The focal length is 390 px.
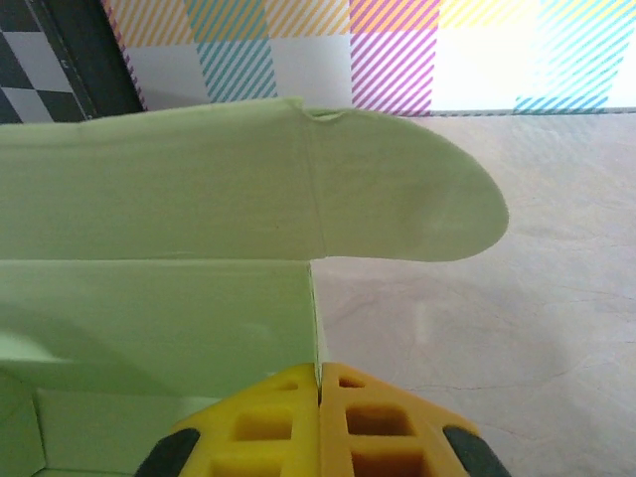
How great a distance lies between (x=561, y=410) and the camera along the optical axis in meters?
0.180

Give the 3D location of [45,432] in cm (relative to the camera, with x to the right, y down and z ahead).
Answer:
(-11.2, 8.0, 16.1)

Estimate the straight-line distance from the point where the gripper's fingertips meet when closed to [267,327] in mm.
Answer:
20

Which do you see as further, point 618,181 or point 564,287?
point 618,181

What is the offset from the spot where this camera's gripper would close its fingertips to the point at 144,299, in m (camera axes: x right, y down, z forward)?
(-0.044, -0.020, 0.006)

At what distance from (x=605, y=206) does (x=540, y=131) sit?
0.117 meters

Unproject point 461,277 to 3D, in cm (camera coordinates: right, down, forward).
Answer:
(9.3, 2.4, 24.6)

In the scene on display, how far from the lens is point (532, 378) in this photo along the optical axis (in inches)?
7.59

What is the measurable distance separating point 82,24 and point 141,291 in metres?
0.246

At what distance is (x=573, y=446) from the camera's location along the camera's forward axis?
169 millimetres

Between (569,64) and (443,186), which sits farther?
(569,64)

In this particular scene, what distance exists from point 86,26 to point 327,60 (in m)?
0.241

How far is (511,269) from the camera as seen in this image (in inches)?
9.73

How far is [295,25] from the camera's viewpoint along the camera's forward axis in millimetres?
406

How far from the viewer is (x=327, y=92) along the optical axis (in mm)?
447

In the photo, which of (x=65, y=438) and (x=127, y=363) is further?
(x=65, y=438)

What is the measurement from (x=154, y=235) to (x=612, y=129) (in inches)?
17.05

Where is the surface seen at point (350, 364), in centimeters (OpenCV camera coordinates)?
(2.0, 6.6, 20.8)

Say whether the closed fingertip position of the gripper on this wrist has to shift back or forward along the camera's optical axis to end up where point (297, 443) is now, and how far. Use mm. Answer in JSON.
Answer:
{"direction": "back", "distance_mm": 34}

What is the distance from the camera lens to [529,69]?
39.5 centimetres

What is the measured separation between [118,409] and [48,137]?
0.133m

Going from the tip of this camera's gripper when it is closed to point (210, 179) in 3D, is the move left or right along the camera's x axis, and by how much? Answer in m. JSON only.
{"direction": "left", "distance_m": 0.019}

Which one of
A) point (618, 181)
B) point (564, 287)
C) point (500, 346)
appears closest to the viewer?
point (500, 346)

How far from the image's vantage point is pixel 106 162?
0.066 meters

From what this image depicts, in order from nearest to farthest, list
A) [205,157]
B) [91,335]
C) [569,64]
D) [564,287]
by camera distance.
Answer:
[205,157]
[91,335]
[564,287]
[569,64]

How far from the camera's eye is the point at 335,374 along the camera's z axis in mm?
83

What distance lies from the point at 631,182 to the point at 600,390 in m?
0.198
